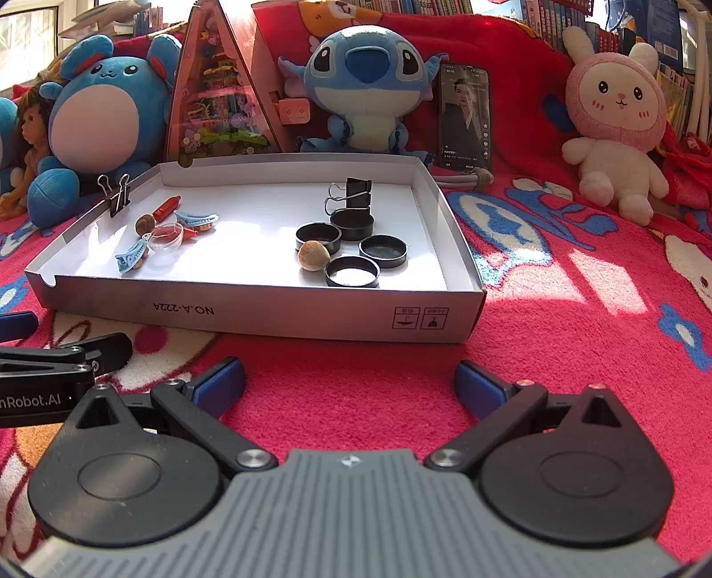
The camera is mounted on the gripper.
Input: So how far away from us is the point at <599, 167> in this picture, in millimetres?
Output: Approximately 344 millimetres.
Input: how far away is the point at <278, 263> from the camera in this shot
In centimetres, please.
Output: 22.3 centimetres.
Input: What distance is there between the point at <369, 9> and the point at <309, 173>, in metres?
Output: 0.305 metres or so.
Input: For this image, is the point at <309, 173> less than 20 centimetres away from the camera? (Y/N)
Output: N
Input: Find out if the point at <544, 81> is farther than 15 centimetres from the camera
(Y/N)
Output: Y
